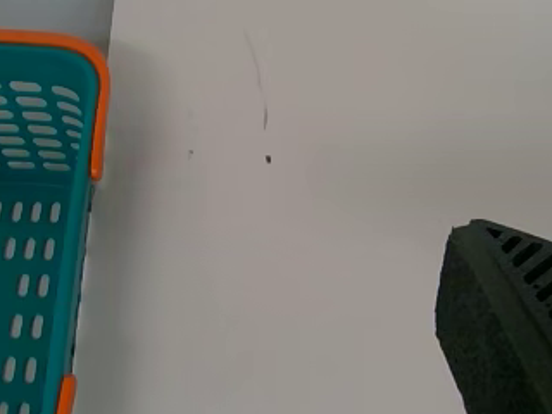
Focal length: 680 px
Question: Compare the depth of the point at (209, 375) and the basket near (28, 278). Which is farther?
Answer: The basket near (28, 278)

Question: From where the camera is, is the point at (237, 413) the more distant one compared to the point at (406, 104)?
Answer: Nope

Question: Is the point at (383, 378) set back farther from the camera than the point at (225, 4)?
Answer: Nope

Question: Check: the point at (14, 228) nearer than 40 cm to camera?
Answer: Nope

